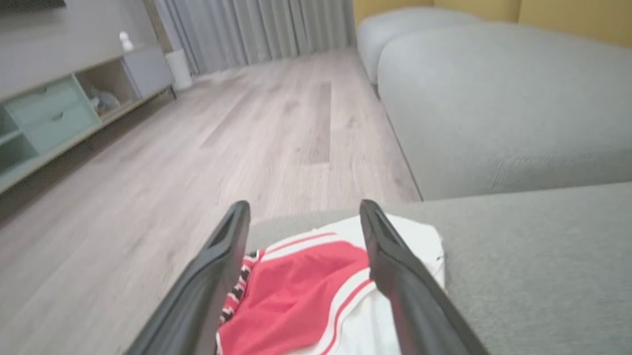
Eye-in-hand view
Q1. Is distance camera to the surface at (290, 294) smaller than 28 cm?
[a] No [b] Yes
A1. [b] Yes

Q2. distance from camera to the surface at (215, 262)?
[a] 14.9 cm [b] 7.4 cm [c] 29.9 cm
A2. [b] 7.4 cm

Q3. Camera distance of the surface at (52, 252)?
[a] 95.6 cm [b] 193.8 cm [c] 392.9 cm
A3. [a] 95.6 cm

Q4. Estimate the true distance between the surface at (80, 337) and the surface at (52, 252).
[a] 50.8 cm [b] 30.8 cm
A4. [a] 50.8 cm

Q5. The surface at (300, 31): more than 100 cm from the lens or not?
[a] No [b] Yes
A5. [b] Yes

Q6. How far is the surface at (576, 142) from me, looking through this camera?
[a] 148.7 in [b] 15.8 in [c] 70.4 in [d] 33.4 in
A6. [b] 15.8 in

